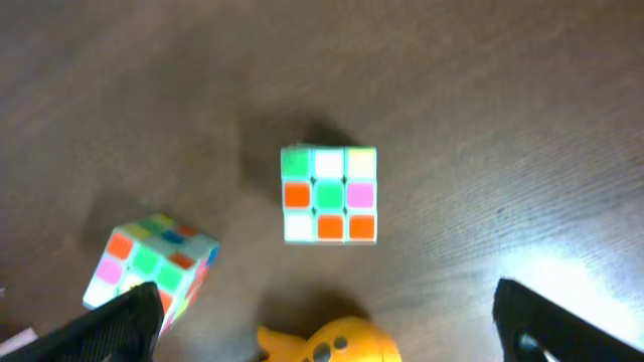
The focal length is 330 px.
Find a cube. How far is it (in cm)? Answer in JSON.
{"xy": [329, 185], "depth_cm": 19.4}
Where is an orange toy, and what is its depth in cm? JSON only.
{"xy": [349, 340], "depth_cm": 21.1}
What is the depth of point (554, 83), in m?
0.230
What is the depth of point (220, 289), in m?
0.267
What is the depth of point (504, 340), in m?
0.089
